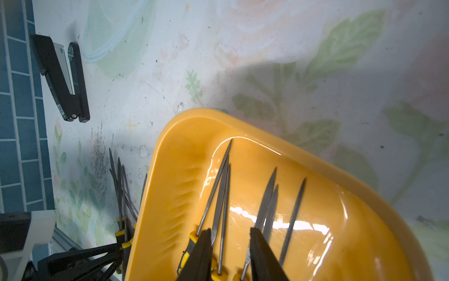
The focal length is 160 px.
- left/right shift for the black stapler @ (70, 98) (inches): 12.0 to the left
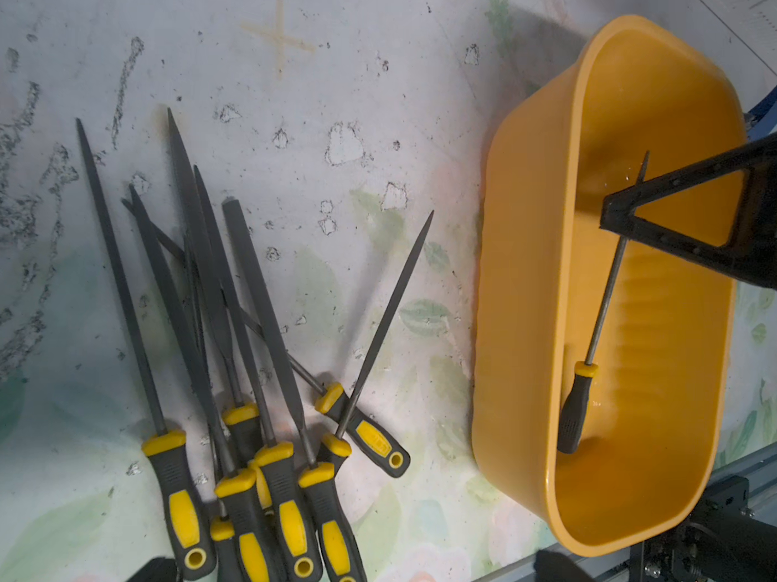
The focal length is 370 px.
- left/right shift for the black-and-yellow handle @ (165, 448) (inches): 3.1 to the left
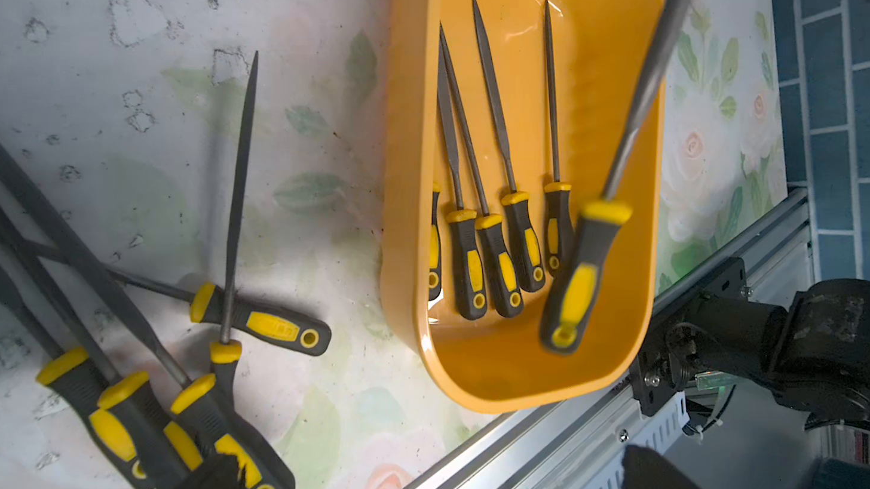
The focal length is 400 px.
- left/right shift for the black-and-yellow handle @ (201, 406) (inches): 3.5 to the left
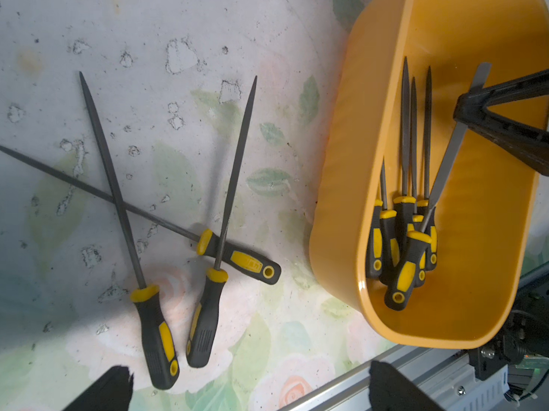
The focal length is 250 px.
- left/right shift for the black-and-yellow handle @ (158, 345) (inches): 2.1 to the left
